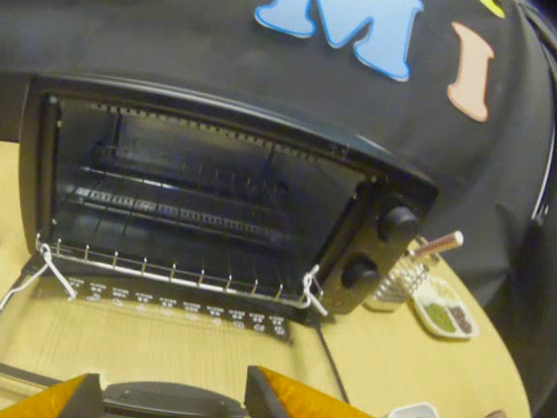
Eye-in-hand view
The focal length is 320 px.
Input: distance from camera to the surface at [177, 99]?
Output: The surface at [177, 99] sits about 18.4 centimetres away.
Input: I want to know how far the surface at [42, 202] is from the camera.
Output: About 20.0 centimetres.
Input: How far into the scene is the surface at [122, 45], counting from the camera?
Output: It's about 43.5 centimetres away.
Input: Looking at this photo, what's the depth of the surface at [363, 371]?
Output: It's 27.7 centimetres away.
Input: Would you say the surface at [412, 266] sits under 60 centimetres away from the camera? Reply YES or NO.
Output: YES
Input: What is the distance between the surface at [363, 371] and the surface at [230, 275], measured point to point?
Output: Approximately 18.0 centimetres.
